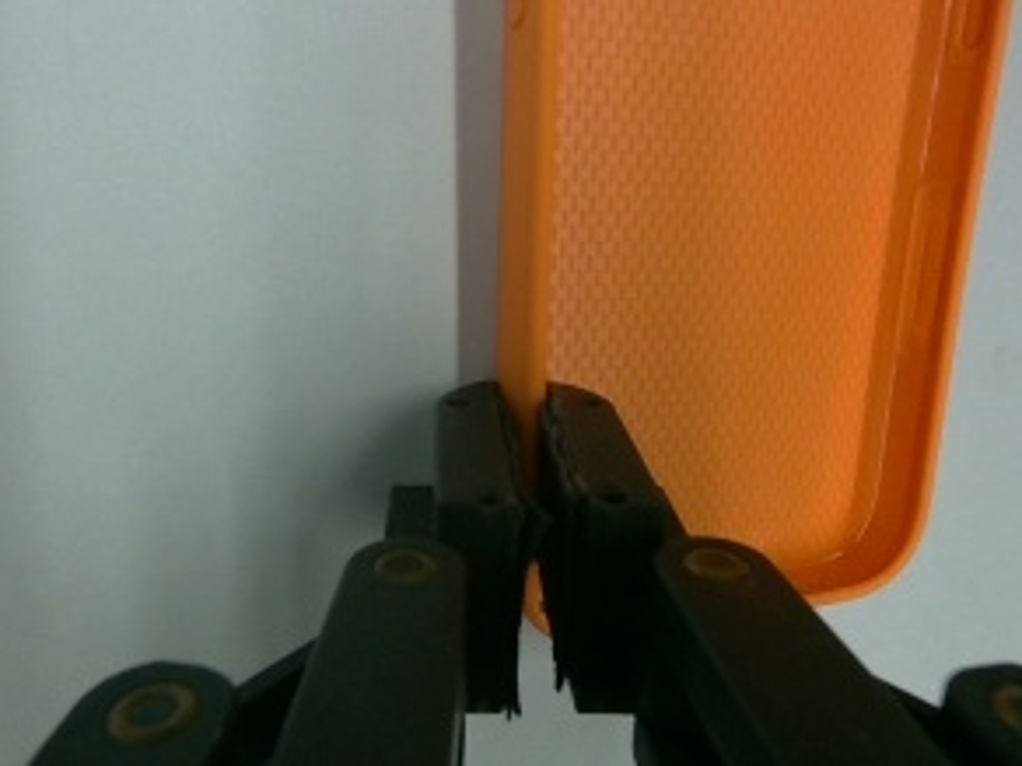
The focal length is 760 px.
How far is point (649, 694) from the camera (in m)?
0.069
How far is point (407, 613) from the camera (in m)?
0.061
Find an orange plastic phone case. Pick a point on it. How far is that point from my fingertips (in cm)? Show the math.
Where the fingertips would meet: pixel (514, 445), depth: about 11.2 cm
Orange plastic phone case: pixel (747, 124), depth: about 9.5 cm
Ahead = object depth - fingertip depth = 9.5 - 11.2 = -1.7 cm
Right of the fingertips: about 2.8 cm
Down from the fingertips: about -4.1 cm
Total distance = sqrt(ahead^2 + right^2 + down^2) = sqrt((-1.7)^2 + 2.8^2 + (-4.1)^2) = 5.2 cm
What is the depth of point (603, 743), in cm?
12.5
